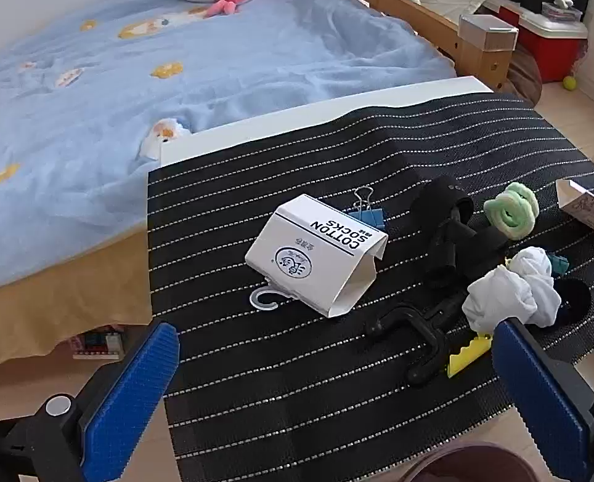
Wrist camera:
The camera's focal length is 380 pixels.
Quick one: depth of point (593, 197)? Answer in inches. 8.1 inches from the camera.
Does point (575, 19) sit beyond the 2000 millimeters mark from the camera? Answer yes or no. no
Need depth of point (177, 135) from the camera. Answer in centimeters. 47.7 centimeters or so.
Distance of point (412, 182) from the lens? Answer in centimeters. It's roughly 29.5 centimeters from the lens.
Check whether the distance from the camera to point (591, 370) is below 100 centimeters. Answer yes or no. yes
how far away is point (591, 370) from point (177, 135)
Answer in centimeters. I get 90.3 centimeters.
